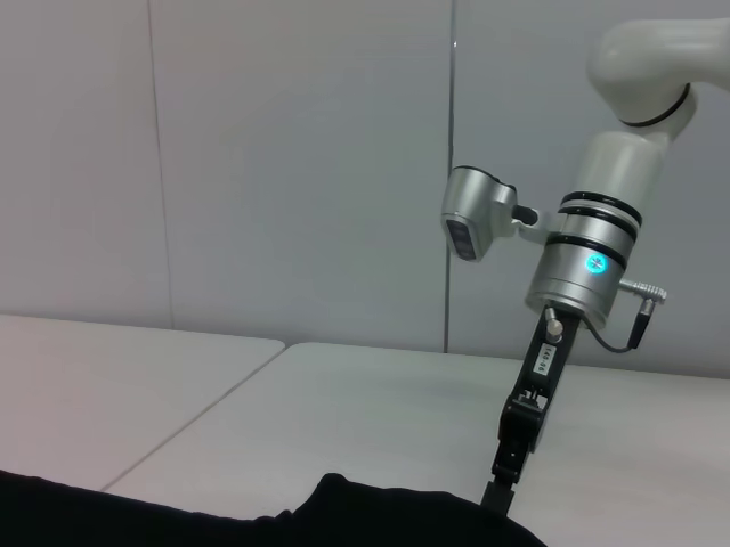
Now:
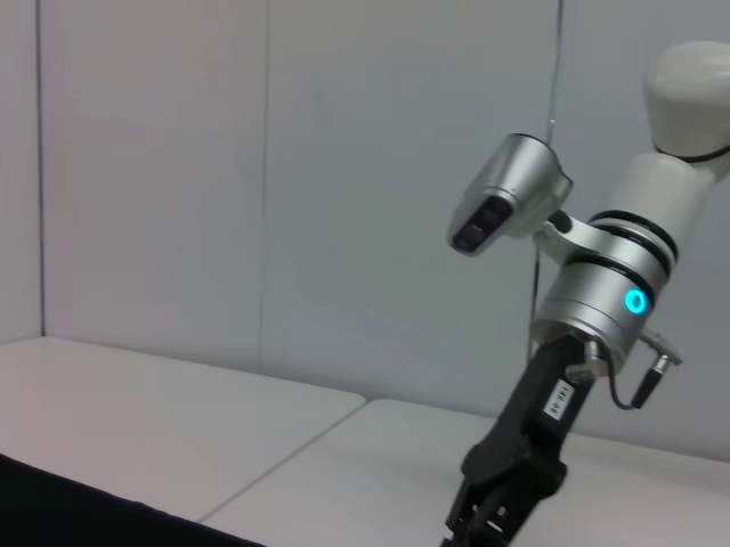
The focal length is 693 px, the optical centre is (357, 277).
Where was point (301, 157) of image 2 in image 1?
[193, 93]
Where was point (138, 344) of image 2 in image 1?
[37, 309]
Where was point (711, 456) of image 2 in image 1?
[627, 368]
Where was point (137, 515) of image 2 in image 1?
[33, 490]
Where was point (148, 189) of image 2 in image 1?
[29, 139]
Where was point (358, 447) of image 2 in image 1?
[277, 394]
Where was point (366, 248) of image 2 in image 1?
[272, 188]
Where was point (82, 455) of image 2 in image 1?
out of view
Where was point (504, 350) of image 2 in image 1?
[421, 282]
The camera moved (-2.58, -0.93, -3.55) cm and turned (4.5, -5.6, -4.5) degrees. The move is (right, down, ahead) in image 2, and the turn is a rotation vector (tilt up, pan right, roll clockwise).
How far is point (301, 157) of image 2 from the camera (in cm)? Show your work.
In image 1: (193, 93)
Lens distortion: small
Corrected for the turn = (193, 93) rotated by (-4.5, 5.6, 4.5) degrees = (278, 144)
Shift in x = 278 - 301 = -23 px
Pixels from centre = 278 - 357 = -79 px
Depth = (focal length × move right - pixels from centre × move ahead) / shift = (693 × (-2.58) - (-79) × (-3.55)) / (-23) = (-1787.94 - 280.45) / (-23) = -2068.39 / (-23) = 89.9 cm
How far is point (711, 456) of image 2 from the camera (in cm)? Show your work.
In image 1: (627, 368)
Lens distortion: small
Corrected for the turn = (627, 368) rotated by (-4.5, 5.6, 4.5) degrees = (702, 454)
Shift in x = 702 - 711 = -9 px, too small to triangulate
Estimated depth ≈ 77.1 cm
